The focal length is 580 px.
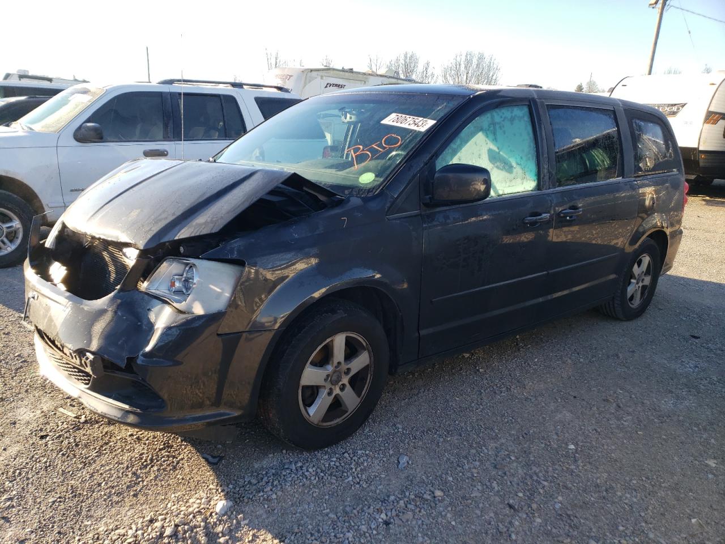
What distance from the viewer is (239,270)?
2455 millimetres

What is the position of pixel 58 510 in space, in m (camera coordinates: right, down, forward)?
(-1.28, 1.01, 2.43)

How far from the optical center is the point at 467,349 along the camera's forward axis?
3619mm

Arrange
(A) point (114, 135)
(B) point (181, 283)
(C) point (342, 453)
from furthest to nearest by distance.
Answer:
(A) point (114, 135) > (C) point (342, 453) > (B) point (181, 283)

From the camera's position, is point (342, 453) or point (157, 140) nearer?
point (342, 453)

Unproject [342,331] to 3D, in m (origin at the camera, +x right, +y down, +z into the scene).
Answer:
(-0.10, 0.29, 2.81)

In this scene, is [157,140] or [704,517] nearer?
[704,517]

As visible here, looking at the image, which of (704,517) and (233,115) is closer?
(704,517)

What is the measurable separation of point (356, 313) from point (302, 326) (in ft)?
0.99

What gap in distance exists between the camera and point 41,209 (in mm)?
6254

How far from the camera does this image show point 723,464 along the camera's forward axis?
3.06 metres

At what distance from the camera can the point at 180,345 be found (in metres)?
2.34

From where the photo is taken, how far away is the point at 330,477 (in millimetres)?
2732

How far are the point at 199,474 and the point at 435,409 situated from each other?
140 cm

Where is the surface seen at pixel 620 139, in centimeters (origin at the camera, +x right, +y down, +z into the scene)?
(205, -105, 458)

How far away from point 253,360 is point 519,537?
136cm

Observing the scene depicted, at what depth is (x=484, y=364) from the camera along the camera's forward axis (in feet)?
13.4

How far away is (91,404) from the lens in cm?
249

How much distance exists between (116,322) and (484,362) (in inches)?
102

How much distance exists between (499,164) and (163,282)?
217 cm

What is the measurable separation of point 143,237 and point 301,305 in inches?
29.8

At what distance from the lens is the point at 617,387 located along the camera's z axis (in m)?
3.88

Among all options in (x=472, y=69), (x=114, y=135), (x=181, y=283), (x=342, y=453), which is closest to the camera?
(x=181, y=283)
